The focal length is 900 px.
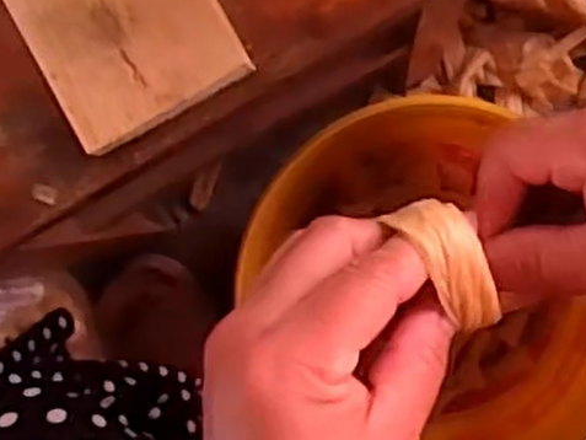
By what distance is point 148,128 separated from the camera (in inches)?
15.26

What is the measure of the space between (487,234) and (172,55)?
160 millimetres

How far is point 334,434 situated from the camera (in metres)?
0.26

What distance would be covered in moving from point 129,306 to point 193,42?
45.0 centimetres

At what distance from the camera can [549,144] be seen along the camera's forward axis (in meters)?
0.28

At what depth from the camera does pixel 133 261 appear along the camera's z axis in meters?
0.79

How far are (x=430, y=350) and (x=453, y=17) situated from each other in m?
0.54

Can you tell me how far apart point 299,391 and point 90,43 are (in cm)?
19.9

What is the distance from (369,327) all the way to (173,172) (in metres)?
0.35

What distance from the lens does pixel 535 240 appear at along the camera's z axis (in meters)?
0.28

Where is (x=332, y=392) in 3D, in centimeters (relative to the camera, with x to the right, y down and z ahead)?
(1.1, 4.8, 25.9)

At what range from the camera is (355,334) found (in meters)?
0.26

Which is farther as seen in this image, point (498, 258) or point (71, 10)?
point (71, 10)

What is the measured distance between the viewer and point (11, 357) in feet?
1.68

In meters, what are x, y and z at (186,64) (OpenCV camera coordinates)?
(-0.044, -0.065, 0.382)

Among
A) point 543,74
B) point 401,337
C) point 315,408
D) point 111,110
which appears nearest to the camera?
point 315,408

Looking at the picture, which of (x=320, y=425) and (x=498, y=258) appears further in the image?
(x=498, y=258)

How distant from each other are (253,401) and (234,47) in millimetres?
176

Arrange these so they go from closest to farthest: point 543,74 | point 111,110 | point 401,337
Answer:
point 401,337
point 111,110
point 543,74

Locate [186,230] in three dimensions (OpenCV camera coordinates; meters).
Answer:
(-0.093, 0.008, 0.826)

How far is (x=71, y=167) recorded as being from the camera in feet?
1.33

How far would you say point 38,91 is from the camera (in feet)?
1.29
